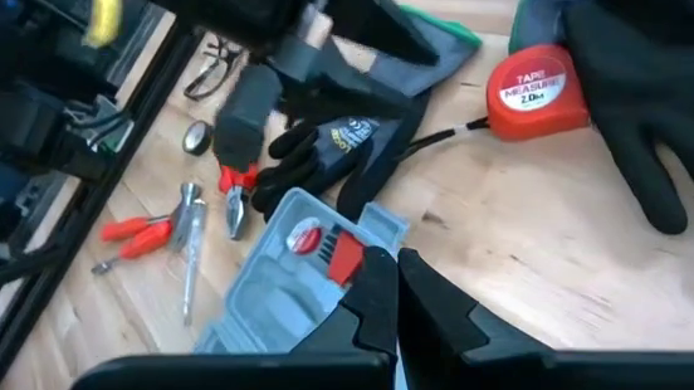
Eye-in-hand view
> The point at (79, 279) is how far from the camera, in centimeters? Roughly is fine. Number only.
56
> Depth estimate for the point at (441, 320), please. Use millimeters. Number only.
67
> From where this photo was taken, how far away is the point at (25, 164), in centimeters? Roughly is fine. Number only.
52
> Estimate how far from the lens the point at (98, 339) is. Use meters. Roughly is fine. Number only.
0.48
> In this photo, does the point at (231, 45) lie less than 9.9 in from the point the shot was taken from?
No
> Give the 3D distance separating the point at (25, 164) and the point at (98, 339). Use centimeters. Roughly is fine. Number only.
24
